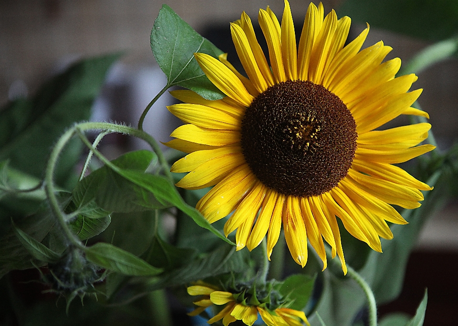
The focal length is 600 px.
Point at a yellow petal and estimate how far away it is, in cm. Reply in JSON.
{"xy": [390, 174], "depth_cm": 34.9}
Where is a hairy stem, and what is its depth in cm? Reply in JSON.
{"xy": [150, 107], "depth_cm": 34.4}
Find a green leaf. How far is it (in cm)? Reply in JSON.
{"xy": [167, 196], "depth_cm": 28.5}
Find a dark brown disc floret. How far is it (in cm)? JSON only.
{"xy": [298, 138], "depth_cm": 34.9}
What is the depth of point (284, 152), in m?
0.35
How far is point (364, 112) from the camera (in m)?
0.35
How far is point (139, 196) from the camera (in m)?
0.30
